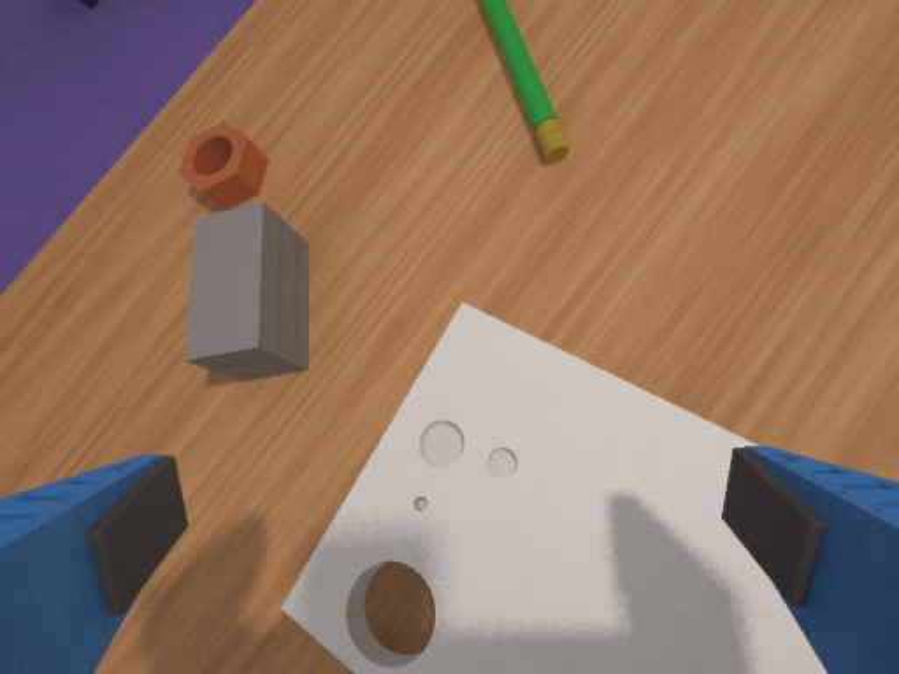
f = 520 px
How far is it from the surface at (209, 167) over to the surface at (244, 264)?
8.8 cm

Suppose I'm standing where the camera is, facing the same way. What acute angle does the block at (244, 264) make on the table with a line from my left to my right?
85°

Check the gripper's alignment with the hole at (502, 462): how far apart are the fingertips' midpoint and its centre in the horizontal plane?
1.0 cm

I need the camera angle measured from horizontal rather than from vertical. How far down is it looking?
67°

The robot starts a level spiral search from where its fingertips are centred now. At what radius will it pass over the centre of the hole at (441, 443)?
2.8 cm

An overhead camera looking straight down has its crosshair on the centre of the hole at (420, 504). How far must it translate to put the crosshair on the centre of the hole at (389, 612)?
3.3 cm

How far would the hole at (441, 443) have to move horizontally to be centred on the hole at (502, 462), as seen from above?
2.1 cm

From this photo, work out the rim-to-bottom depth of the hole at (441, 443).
0.5 cm

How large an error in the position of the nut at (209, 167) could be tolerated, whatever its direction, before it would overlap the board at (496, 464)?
12.1 cm

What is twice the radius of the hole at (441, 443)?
1.5 cm

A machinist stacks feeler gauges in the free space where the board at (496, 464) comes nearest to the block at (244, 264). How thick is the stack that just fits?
4.7 cm

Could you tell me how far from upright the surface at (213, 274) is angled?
90°

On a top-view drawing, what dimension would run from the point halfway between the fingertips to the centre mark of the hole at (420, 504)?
3.0 cm

